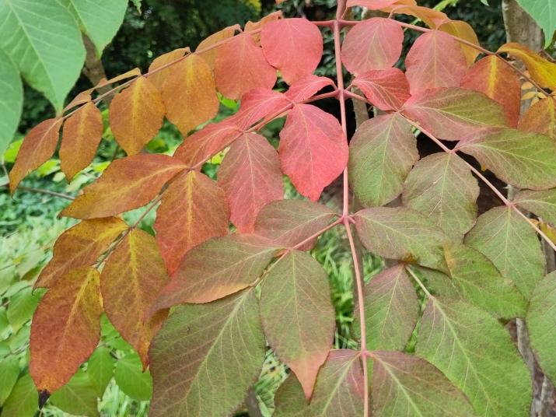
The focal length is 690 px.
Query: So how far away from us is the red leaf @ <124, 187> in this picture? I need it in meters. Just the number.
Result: 0.477
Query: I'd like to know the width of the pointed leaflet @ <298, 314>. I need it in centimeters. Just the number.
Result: 4.0
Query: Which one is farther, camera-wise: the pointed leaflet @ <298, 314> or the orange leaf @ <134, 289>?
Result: orange leaf
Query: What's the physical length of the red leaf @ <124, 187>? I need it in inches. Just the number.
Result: 3.5
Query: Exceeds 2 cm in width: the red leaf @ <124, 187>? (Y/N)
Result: Y.
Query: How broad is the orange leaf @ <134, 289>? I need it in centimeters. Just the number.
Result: 4.4
